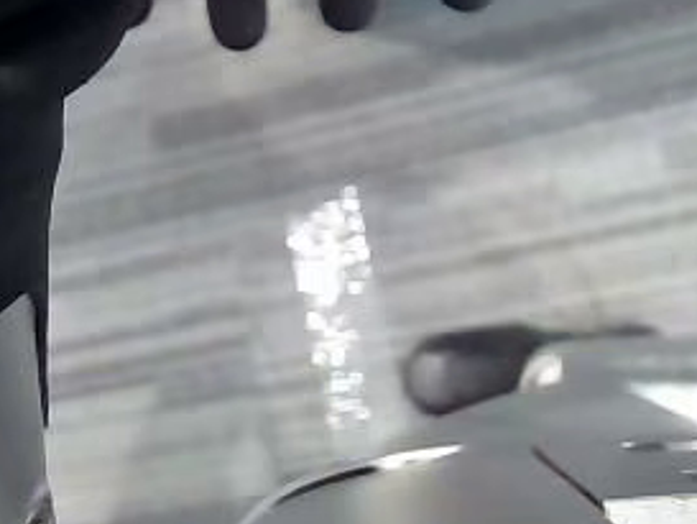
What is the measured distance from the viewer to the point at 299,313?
585 mm

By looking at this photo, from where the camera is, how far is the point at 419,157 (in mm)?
567

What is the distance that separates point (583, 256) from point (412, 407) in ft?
0.531

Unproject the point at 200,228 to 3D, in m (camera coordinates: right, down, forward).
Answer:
(-0.114, -0.026, 0.596)

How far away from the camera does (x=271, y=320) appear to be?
589mm

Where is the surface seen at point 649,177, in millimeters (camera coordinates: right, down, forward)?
(212, -60, 544)

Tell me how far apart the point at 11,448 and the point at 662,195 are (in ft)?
1.729

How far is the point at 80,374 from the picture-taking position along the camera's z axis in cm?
61.7

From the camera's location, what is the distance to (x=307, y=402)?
58.5cm

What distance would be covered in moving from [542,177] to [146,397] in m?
0.341

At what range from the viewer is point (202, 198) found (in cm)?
59.5

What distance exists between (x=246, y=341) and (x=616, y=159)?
0.301m

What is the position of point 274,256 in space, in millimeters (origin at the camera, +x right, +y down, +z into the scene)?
(-55, -5, 587)

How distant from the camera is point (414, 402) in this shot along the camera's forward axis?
57.2 cm

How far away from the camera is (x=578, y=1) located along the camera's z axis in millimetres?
549

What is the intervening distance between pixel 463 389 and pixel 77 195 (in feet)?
1.097

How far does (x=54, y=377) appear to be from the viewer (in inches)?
24.43

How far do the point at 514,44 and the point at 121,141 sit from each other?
0.315 meters
